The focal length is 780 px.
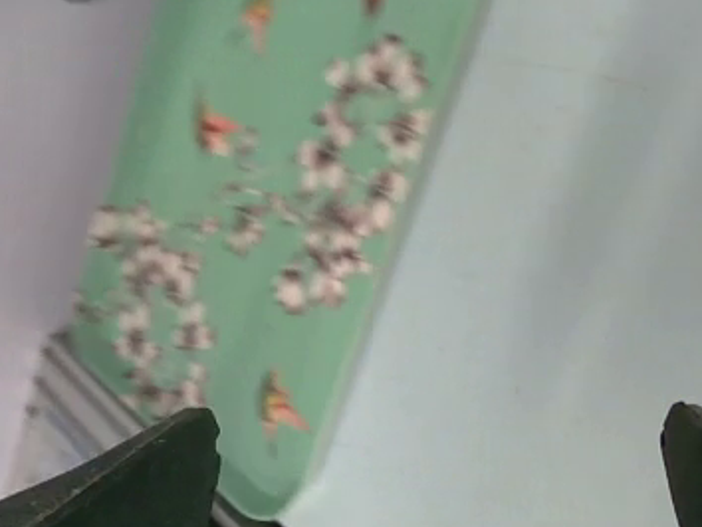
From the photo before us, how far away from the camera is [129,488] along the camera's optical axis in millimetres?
110

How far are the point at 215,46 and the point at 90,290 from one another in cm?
23.1

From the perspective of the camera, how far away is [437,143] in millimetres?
428

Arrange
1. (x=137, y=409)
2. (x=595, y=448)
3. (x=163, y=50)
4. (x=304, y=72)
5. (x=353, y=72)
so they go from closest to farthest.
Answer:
1. (x=595, y=448)
2. (x=353, y=72)
3. (x=304, y=72)
4. (x=137, y=409)
5. (x=163, y=50)

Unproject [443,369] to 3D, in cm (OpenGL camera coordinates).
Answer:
(4.9, -5.6, -40.7)

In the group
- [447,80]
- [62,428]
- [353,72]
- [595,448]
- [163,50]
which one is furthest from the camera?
[62,428]

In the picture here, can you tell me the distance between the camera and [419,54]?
44.4 centimetres

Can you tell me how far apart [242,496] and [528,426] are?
0.688 feet

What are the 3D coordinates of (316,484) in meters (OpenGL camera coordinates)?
(-0.021, -0.134, -0.464)

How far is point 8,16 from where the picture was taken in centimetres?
61.9

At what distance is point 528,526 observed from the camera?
359 mm

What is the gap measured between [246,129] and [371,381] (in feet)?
0.668

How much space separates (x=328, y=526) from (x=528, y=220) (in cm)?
21.6

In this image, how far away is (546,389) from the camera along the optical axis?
36.2 centimetres

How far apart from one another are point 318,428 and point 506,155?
7.70 inches

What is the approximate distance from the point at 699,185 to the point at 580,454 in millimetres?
132

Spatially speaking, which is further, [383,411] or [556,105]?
[383,411]

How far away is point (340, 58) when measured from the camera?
1.602ft

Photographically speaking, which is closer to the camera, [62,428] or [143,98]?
[143,98]

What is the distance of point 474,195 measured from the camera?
16.06 inches

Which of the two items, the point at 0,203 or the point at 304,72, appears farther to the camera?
the point at 0,203

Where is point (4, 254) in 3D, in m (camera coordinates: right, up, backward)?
(-0.283, 0.005, -0.678)

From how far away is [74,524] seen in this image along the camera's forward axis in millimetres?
95
